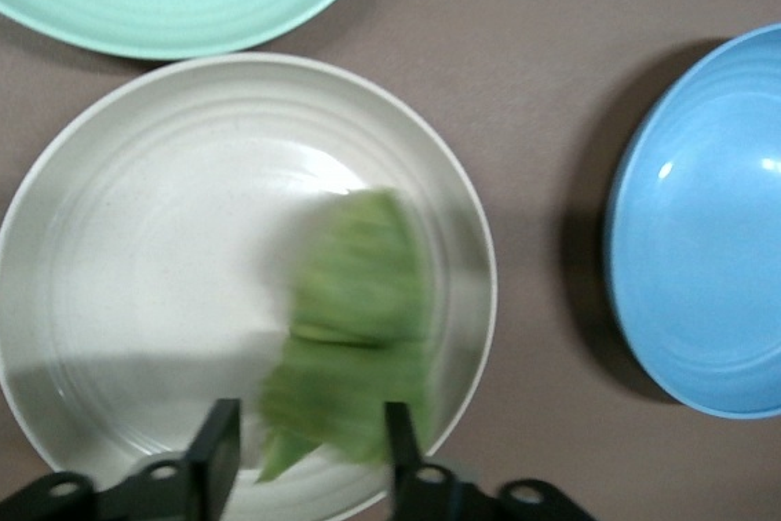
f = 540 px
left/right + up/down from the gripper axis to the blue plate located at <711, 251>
Right 0.200 meters; up 0.049 meters.

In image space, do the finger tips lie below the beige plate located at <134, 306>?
Yes.

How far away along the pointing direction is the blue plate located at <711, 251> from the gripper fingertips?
0.114 meters.

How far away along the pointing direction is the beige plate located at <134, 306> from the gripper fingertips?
0.053 meters.

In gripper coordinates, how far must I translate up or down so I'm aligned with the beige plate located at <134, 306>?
Up 0.033 meters.

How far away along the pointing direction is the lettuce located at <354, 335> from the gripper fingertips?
0.049 meters.

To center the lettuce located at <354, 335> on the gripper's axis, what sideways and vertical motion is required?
Right 0.014 meters; up 0.022 meters.

